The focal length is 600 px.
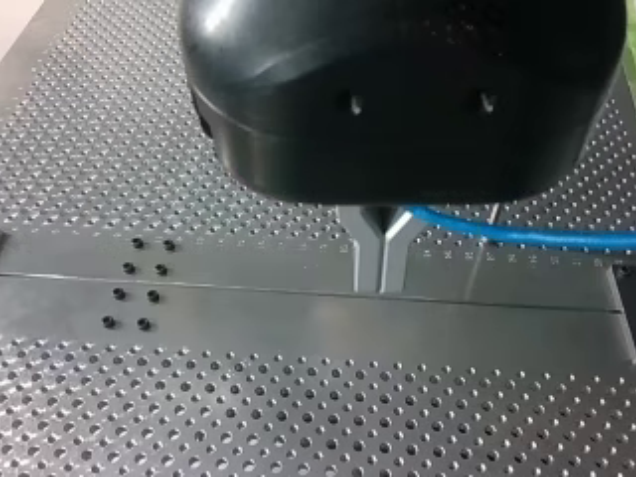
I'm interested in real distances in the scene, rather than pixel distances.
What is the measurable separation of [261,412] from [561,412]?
235 millimetres

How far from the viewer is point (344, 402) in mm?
472

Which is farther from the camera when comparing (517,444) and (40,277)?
(40,277)

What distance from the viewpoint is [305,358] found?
49.9 cm

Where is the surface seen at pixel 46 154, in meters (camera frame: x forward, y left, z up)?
(0.669, 0.294, 0.091)

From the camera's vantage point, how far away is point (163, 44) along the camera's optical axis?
32.05 inches

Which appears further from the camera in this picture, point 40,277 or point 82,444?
point 40,277

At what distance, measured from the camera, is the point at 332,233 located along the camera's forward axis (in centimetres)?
59.1

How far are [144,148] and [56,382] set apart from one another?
0.940 feet

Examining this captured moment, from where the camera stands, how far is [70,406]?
18.59 inches

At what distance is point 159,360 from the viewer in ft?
1.64

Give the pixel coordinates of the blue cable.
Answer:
[549, 237]

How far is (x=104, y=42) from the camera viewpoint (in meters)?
0.81

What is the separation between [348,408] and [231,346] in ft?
0.37

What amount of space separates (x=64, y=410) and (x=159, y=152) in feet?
1.00

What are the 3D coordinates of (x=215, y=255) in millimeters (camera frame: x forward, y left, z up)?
(574, 97, -16)

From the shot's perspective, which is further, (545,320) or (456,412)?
(545,320)

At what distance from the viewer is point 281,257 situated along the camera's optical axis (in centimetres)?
57.1
